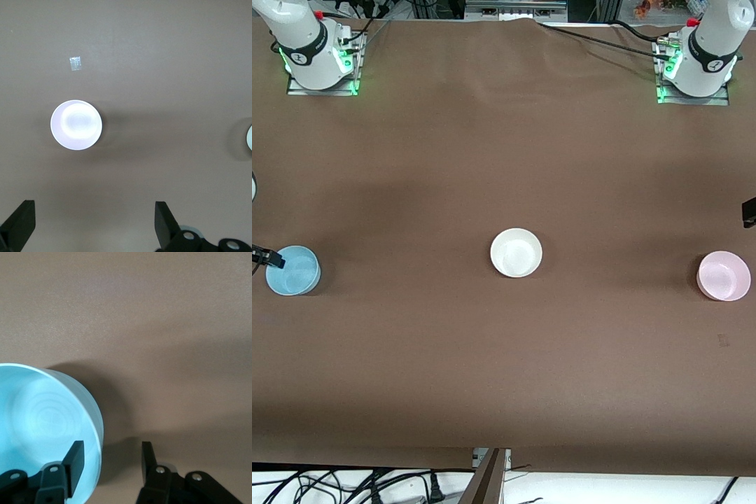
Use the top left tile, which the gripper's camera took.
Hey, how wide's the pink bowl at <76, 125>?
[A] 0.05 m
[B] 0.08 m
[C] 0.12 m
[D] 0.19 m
C

